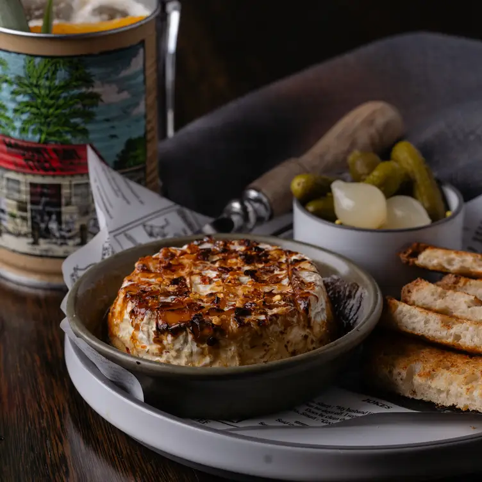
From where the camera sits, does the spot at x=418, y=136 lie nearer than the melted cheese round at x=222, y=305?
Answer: nope
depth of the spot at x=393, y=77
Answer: 809 mm
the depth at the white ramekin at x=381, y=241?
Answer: 587 mm
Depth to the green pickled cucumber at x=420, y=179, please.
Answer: 624 mm
